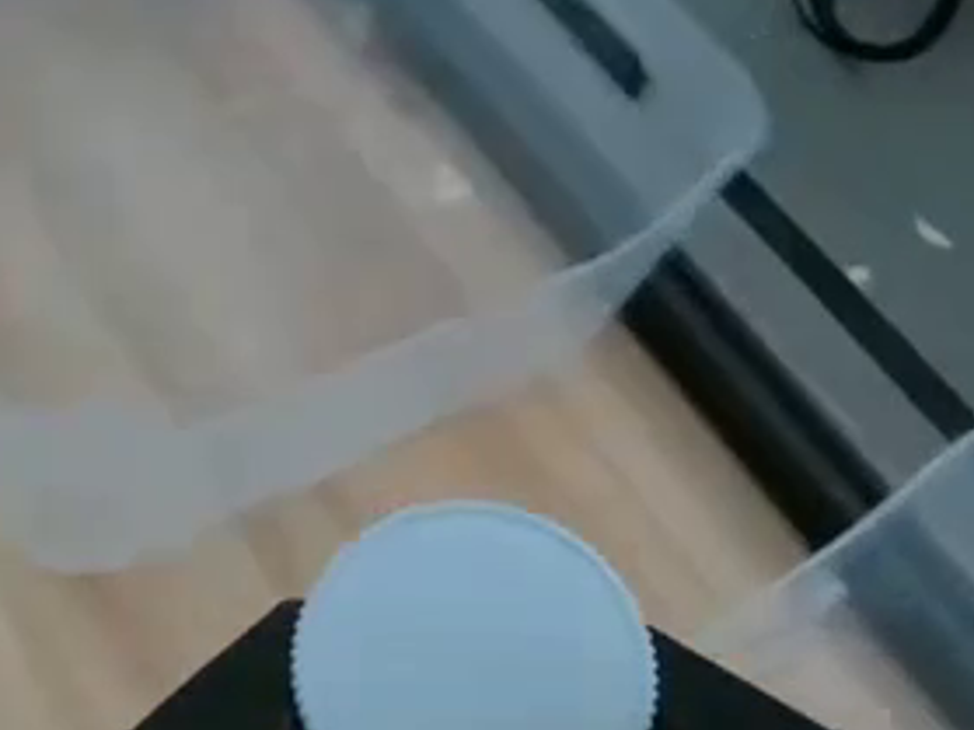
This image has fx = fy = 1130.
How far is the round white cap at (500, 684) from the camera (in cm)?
7.8
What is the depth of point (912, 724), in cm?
27.1
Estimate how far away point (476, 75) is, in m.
0.345
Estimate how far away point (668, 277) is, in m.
0.313
